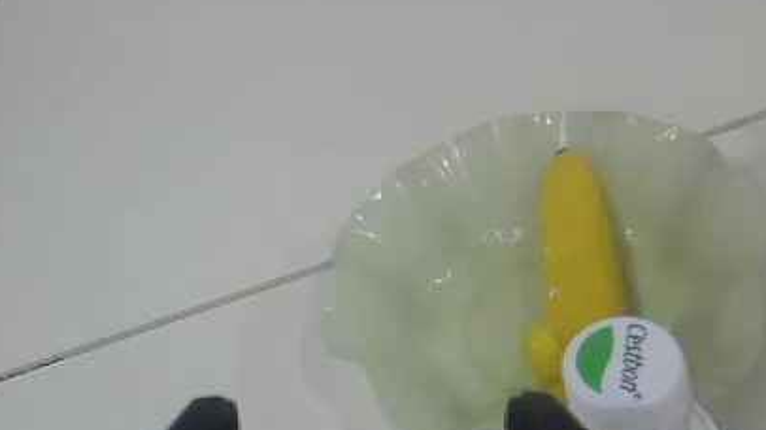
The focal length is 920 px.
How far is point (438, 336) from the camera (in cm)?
50.1
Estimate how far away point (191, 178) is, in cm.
68.7
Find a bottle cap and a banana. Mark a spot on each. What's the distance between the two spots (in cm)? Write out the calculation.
Bottle cap: at (625, 364), depth ≈ 24.7 cm
Banana: at (583, 266), depth ≈ 45.7 cm
Offset in the image plane ≈ 4.4 cm
Depth offset = 45.7 − 24.7 = 21.0 cm
Total distance = √(offset in the image plane² + depth offset²) = √(4.4² + 21.0²) = 21.5 cm
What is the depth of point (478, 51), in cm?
68.9
